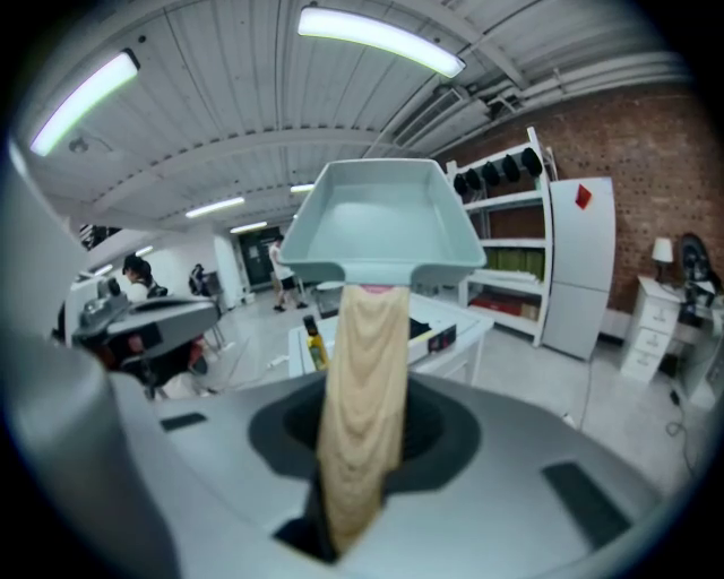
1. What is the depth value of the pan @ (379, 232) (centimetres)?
17.1 cm
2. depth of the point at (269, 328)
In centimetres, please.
293.1 cm
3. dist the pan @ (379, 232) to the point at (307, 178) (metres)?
4.329 m
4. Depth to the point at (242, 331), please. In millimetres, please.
2881 mm
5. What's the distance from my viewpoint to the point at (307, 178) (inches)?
136.6 in
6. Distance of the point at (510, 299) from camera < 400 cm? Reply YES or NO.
YES
